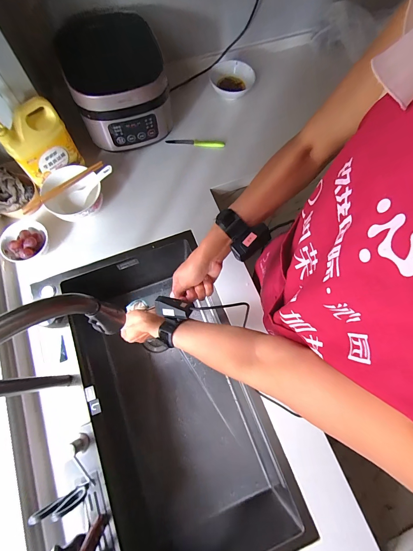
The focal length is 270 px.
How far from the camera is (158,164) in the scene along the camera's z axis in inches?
33.40

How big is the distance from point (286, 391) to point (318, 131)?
0.344 meters

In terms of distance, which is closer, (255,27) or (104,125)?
(104,125)

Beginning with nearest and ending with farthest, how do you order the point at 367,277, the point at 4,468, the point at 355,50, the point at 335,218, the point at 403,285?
the point at 403,285 < the point at 367,277 < the point at 335,218 < the point at 4,468 < the point at 355,50

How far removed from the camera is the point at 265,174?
444 mm

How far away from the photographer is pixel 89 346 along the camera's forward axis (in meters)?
0.871

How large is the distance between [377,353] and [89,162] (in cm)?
88.7

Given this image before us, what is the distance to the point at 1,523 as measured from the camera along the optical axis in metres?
0.667

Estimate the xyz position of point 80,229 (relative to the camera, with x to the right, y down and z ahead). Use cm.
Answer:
(-35.0, -12.6, 75.5)

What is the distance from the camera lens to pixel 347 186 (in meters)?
0.246

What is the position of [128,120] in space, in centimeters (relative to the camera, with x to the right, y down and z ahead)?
(-20.4, -40.6, 71.2)

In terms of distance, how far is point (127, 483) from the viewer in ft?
2.442

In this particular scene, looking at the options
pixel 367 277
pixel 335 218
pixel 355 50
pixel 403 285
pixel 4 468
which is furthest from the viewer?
pixel 355 50

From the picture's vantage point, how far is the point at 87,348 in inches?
34.11

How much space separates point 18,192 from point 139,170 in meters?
0.329

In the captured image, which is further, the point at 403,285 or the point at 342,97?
the point at 342,97

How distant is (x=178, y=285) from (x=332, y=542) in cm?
62.5

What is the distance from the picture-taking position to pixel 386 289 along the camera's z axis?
0.185 m

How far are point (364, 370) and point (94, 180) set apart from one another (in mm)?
753

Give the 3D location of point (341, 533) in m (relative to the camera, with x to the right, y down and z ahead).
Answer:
(0.283, 0.543, 0.571)

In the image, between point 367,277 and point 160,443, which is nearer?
point 367,277

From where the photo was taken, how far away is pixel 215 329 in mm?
450

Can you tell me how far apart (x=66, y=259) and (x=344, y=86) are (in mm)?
698
